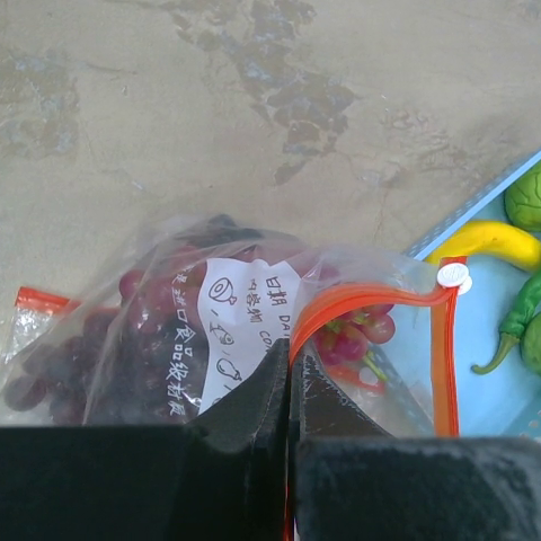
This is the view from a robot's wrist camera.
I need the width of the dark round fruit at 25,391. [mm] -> 27
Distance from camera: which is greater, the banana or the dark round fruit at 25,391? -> banana
